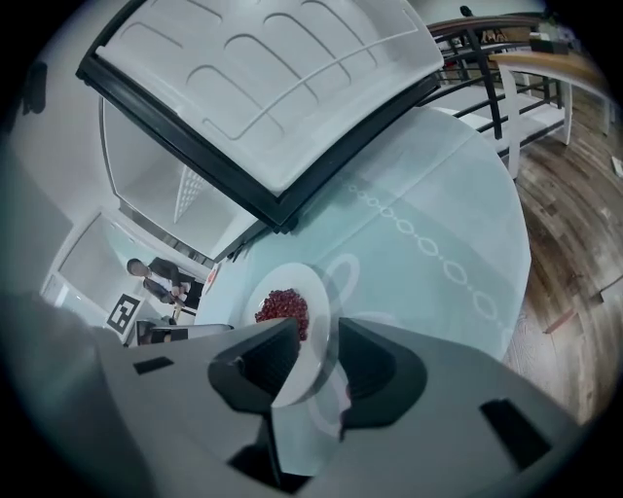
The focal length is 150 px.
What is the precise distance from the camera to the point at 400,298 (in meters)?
0.098

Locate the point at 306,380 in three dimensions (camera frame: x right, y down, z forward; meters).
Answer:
(-0.007, 0.111, 0.097)

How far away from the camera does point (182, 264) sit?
1451 millimetres

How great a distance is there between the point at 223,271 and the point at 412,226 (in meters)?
0.544

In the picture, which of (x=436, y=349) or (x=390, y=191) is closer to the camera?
(x=436, y=349)

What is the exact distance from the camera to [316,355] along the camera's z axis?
10.7 cm

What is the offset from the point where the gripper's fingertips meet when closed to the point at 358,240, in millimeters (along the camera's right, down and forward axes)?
(53, -60, 42)

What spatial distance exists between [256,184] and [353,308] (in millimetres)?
172

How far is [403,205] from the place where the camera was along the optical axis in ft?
0.427

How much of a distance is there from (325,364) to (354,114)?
239 mm

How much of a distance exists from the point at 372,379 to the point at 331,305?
7.6 cm

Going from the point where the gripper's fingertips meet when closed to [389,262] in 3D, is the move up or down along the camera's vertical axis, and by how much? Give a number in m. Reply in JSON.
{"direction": "up", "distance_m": 0.040}

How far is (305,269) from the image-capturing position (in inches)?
6.34

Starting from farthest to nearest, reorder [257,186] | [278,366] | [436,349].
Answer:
1. [257,186]
2. [278,366]
3. [436,349]

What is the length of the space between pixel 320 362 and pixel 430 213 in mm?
157

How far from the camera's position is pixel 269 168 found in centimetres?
15.4

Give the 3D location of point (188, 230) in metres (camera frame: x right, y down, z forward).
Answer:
(-0.417, -0.057, 0.400)

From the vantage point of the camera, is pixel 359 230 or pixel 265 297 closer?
pixel 359 230

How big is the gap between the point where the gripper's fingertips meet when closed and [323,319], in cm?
2.4

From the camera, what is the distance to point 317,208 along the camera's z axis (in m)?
0.231

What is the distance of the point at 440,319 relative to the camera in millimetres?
72

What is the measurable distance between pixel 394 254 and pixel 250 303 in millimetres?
205

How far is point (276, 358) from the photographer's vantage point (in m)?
0.076

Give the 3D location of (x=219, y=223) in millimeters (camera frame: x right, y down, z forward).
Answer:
(-351, -89, 488)

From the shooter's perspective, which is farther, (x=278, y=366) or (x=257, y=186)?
(x=257, y=186)

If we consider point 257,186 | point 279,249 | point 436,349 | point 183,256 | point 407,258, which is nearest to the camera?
point 436,349

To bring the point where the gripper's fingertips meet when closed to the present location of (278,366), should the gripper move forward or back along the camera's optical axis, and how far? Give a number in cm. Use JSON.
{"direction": "back", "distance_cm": 2.9}
